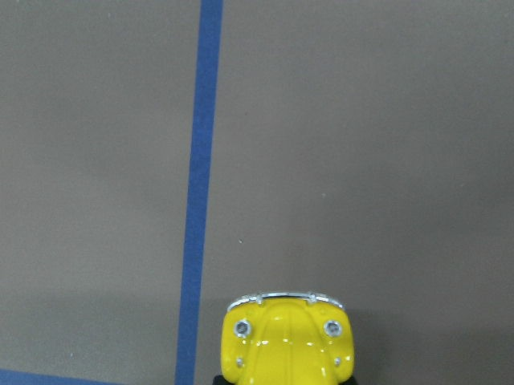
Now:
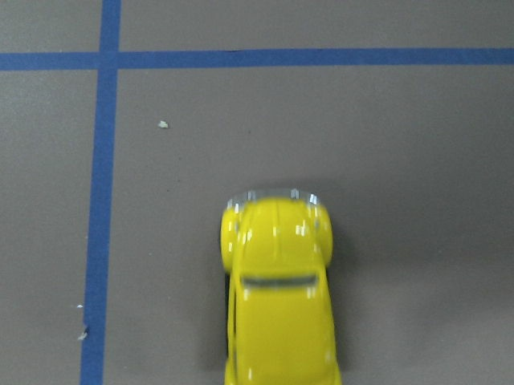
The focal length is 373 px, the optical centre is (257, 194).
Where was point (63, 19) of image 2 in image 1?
[137, 348]
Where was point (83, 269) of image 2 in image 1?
out of view
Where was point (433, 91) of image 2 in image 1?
out of view
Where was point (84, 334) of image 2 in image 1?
out of view
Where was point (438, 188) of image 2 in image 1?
out of view
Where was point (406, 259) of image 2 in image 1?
out of view
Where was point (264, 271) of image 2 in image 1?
out of view
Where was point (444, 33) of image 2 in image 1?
out of view
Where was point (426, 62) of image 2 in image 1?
out of view
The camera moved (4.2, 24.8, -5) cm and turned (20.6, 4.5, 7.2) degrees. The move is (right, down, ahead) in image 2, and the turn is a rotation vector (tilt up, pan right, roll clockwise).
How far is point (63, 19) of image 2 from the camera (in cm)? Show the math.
Match in image 1: (137, 348)
Lens distortion: small
Corrected for the turn = (137, 348) rotated by (-20.6, -4.5, -7.2) degrees = (102, 574)
Shift in y = 574 - 19 = 555 px
Pixels from centre = 574 - 194 = 380 px
Depth = (focal length × move down - pixels from centre × move ahead) / shift = (373 × 24.8 - 380 × (-5)) / 555 = (9250.4 - (-1900)) / 555 = 11150.4 / 555 = 20.1 cm
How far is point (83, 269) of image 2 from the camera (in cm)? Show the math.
Match in image 1: out of view, so can't triangulate
Depth by eye ≈ 17.4 cm
